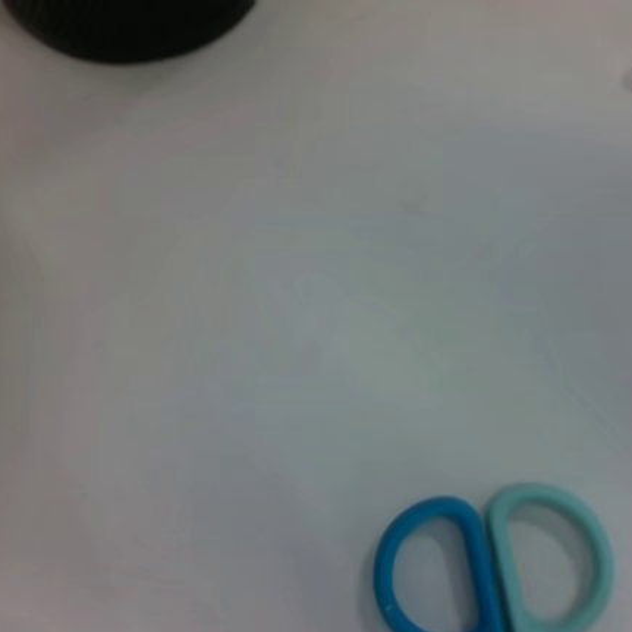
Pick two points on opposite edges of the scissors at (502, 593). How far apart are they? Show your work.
True size ≈ 5.3 cm
Endpoints: (376, 593), (609, 593)
Size in pixels = 609 − 376 = 233 px
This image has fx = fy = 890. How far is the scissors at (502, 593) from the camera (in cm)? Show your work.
Depth = focal length × true size ÷ size in pixels = 890 × 5.3 ÷ 233 = 20.2 cm
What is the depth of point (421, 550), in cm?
20.8
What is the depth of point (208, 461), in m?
0.213
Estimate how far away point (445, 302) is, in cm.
22.2
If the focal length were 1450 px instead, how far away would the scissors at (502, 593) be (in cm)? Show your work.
Depth = focal length × true size ÷ size in pixels = 1450 × 5.3 ÷ 233 = 33.0 cm
